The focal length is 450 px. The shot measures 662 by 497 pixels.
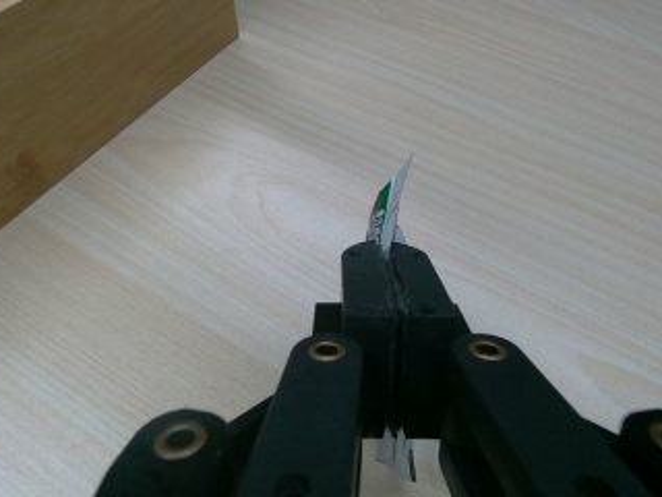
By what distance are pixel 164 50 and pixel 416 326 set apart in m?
0.215

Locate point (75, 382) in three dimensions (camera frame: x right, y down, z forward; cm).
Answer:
(-9.3, 4.9, 16.5)

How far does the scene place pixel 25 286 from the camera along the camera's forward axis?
18.4 cm

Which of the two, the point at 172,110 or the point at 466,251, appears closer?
the point at 466,251

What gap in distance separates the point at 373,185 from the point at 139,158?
11.5 centimetres

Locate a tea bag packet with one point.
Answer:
[392,212]

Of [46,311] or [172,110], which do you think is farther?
[172,110]

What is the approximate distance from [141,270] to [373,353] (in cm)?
13.9

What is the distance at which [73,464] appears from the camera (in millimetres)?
150

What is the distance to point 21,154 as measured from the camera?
0.190 m

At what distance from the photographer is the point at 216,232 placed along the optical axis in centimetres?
20.0

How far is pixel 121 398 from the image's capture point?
16.2cm

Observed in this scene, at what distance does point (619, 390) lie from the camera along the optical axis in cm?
16.9

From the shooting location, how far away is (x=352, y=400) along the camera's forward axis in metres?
0.061

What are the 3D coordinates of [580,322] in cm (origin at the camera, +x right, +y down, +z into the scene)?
(10.3, 3.0, 18.3)

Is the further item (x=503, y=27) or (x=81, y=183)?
(x=503, y=27)

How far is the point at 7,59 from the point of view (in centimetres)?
16.8
